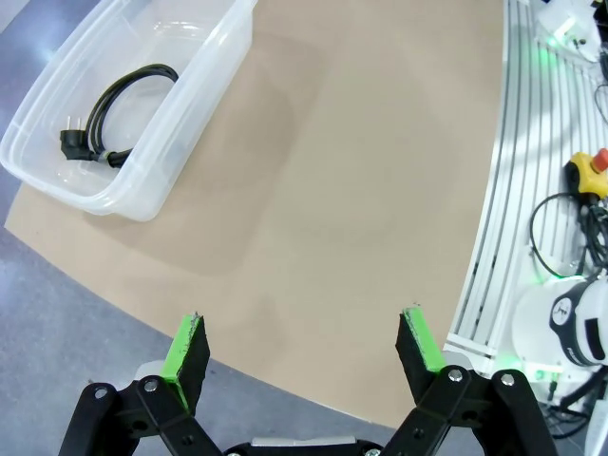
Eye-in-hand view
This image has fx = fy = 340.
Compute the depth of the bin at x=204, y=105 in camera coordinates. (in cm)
~35.9 centimeters
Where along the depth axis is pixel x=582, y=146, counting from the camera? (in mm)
~562 millimeters
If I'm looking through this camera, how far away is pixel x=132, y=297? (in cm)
~34.5 centimeters
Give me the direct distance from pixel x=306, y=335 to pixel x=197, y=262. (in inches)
~5.4 inches
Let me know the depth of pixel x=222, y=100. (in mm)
~407 millimeters
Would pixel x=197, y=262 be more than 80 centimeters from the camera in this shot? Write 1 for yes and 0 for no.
0
